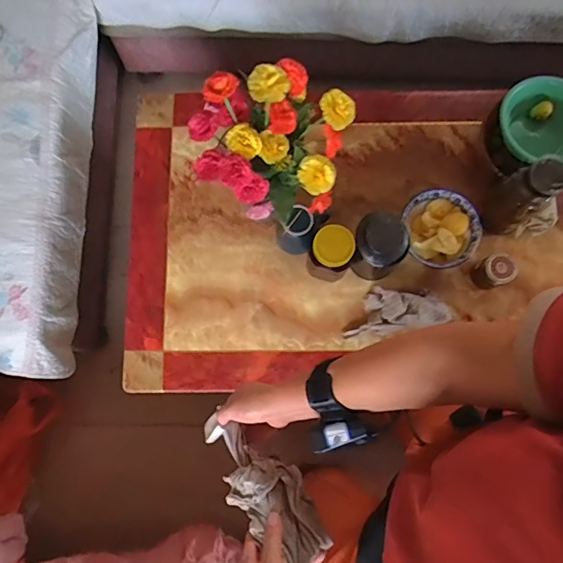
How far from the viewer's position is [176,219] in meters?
1.015

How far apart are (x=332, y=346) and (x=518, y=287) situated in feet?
1.343

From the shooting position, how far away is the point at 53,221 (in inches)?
43.46

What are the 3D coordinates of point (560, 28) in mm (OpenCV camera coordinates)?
(728, -660, 1241)

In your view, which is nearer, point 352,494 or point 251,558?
point 251,558

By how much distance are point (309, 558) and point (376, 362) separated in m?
0.266

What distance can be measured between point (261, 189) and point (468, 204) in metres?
0.461

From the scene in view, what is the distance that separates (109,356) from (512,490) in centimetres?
134.5

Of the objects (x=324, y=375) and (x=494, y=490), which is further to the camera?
(x=324, y=375)

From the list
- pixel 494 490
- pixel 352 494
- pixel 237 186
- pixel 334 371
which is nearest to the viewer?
pixel 494 490

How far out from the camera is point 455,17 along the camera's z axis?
1.203 m

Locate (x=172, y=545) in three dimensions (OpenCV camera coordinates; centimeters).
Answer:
(-27.3, 66.2, 118.0)

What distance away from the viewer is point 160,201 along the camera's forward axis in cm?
102.6

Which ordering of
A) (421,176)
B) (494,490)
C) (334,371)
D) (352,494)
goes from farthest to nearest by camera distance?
(421,176), (352,494), (334,371), (494,490)

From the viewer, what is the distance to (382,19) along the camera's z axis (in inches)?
47.42

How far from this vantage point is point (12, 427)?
1292mm

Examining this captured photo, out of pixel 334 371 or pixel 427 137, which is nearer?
pixel 334 371

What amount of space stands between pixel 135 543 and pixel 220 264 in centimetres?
114.6

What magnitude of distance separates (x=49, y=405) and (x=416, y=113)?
122.7cm

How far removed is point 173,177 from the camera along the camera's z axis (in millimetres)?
1031

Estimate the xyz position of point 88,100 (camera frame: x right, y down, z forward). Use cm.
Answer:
(-51.0, -48.1, 125.7)

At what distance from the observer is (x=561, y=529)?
22.2 cm

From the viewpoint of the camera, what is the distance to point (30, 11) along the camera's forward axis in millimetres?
1187
